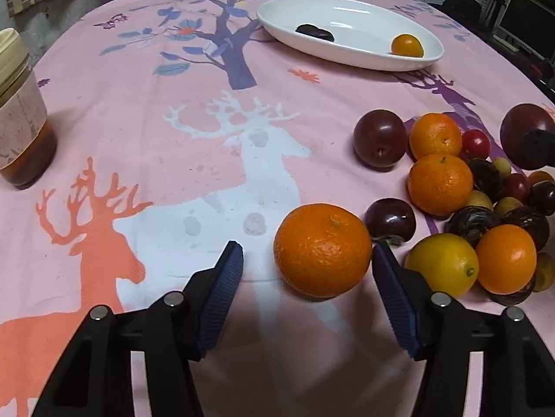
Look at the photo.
the tangerine aperture needed (centimeters) = 4
measured depth of the tangerine (centimeters) = 10
